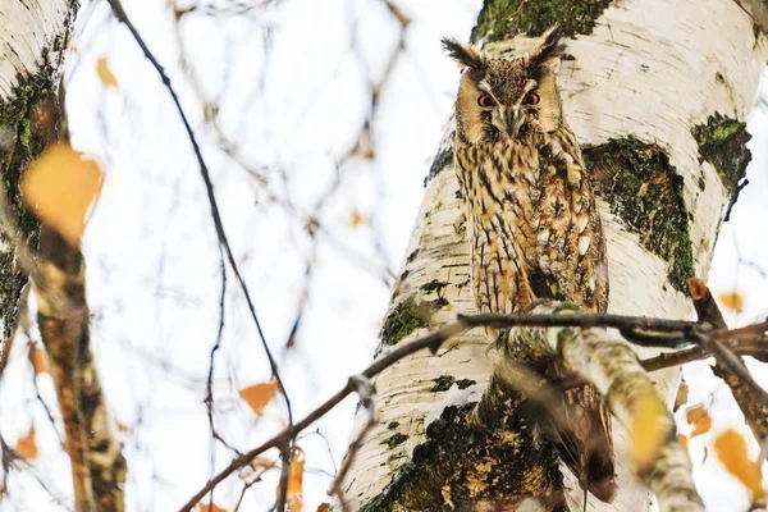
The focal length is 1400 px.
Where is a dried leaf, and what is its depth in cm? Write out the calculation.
Pixel: (63, 190)
Edges: (59, 145), (69, 243)
Span in the image = √((69 − 59)² + (243 − 145)²) = 99 px
Real span ≈ 5.8 cm
Depth = focal length × real span / span in the image = 1400 × 5.8 / 99 = 82.0 cm
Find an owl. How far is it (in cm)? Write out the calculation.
Pixel: (531, 223)
Edges: (497, 58), (597, 496)
Span in the image = √((597 − 497)² + (496 − 58)²) = 449 px
Real span ≈ 31.6 cm
Depth = focal length × real span / span in the image = 1400 × 31.6 / 449 = 98.5 cm
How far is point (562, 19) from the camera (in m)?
1.01
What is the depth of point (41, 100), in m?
0.79
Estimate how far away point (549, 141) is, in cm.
100.1
